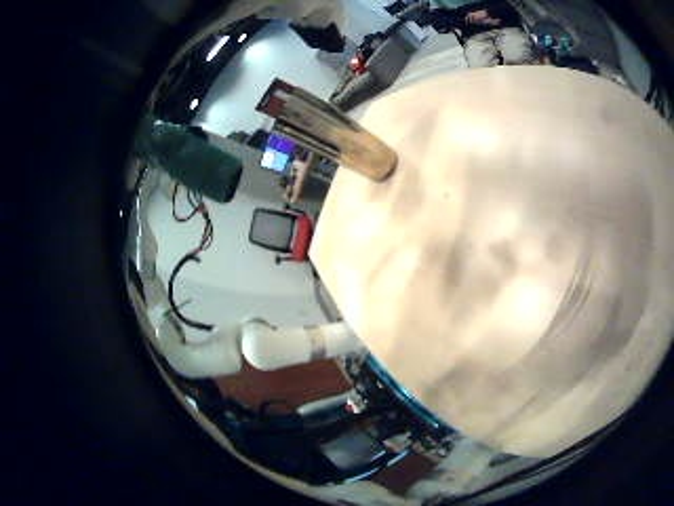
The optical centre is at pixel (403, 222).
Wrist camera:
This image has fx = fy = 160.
Operator: From this vantage point, how far off is the spot at pixel <302, 226>?
Robot: 1467 millimetres
Operator: Give me the depth of the spot at pixel <312, 302>.
Robot: 1722 millimetres
Operator: What's the depth of the spot at pixel <295, 184> in this frame?
Robot: 1153 millimetres
Operator: I want to know how far the spot at pixel <523, 125> is from the camera.
Robot: 204 millimetres
Operator: Depth of the spot at pixel <392, 323> from the viewer?
Robot: 284 millimetres
